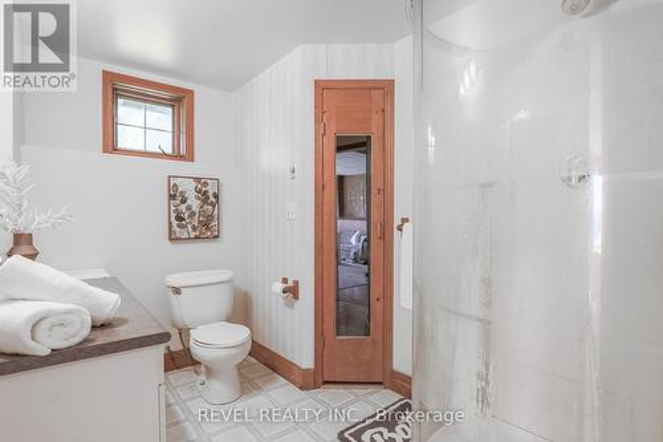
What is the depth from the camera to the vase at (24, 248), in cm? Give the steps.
Edges: (7, 252), (39, 252)
Actual size parallel to the image plane ≈ 14.4 cm
Apparent size = 39 − 7 = 32 px
Focal length ≈ 340 px
Depth = focal length × actual size ÷ apparent size = 340 × 14.4 ÷ 32 = 153.0 cm
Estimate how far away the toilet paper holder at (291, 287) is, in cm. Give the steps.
Edges: (293, 279), (293, 300)
Actual size parallel to the image plane ≈ 14.2 cm
Apparent size = 300 − 279 = 21 px
Depth = focal length × actual size ÷ apparent size = 340 × 14.2 ÷ 21 = 229.9 cm
